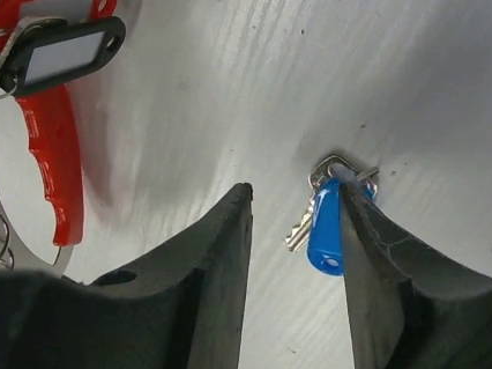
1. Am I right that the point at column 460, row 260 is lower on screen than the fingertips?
Yes.
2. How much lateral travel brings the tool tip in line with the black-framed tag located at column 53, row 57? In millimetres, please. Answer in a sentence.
Measured sideways from the fingers, the position of the black-framed tag located at column 53, row 57 is 70 millimetres left.
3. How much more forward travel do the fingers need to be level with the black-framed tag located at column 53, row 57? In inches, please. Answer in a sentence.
The forward distance from the fingertips along the tool axis to the black-framed tag located at column 53, row 57 is 0.8 inches.
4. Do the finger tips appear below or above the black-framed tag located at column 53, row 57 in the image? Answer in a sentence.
The finger tips appear below the black-framed tag located at column 53, row 57 in the image.
